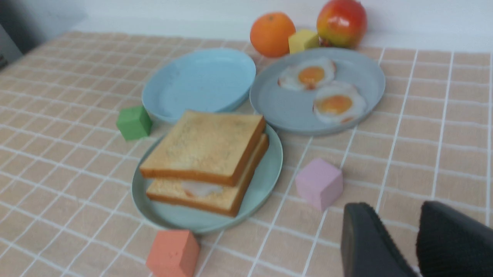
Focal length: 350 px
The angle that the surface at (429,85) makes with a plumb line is 90 degrees.
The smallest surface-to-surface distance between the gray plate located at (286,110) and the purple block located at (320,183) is 0.063 m.
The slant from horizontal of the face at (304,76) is 7 degrees.
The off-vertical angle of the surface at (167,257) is 89 degrees.
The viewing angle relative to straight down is 47 degrees.
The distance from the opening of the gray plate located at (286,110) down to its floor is 0.017 m.
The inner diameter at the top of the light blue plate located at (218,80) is 0.173 m.
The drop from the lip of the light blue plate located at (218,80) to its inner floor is 0.016 m.
